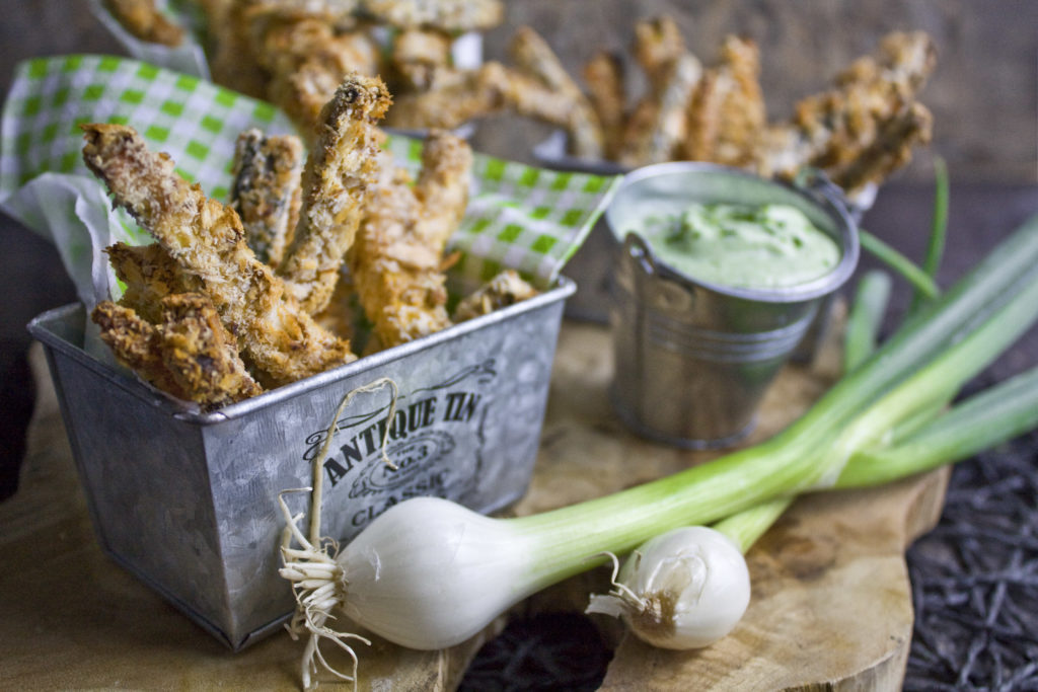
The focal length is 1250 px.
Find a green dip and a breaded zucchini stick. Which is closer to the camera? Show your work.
Green dip: pixel (742, 245), depth ~ 43.8 cm
Breaded zucchini stick: pixel (213, 256), depth ~ 32.3 cm
Depths: 32.3 < 43.8
Closer to the camera: breaded zucchini stick
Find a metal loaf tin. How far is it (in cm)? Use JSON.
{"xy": [270, 449], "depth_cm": 33.1}
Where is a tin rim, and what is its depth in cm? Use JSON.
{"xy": [807, 194], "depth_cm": 47.8}
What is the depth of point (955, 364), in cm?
46.6
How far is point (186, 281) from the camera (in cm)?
32.2
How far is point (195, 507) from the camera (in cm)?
33.2
